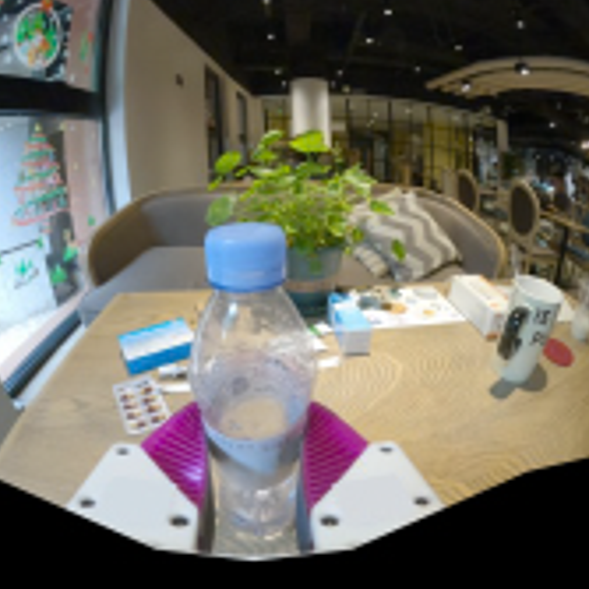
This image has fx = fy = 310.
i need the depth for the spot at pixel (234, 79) 404.5 cm.
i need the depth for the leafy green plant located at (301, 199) 44.4 cm.
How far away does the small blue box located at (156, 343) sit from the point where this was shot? 38.2 cm.
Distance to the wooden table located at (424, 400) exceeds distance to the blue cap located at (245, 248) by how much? 24.5 cm.
